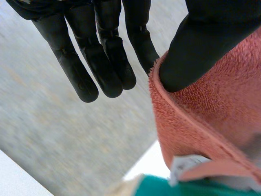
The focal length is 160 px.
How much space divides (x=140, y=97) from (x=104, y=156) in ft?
0.96

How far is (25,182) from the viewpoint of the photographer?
1.931 ft

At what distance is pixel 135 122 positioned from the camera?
70.1 centimetres

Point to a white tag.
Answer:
(185,165)

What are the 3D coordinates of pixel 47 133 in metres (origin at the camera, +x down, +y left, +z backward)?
(0.132, 0.324, -0.618)

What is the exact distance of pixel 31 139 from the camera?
60.6 centimetres

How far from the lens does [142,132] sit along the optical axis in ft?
2.33

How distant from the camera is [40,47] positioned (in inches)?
23.80

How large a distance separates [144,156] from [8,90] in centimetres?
59.7

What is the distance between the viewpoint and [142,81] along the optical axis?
2.321 ft

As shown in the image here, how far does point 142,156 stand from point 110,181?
0.17 meters

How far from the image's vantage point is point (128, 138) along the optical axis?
27.34 inches

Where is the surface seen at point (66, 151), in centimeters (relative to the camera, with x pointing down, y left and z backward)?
(20.9, 25.8, -63.6)

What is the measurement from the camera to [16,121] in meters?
0.59

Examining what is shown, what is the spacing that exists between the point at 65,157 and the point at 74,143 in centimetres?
6.5
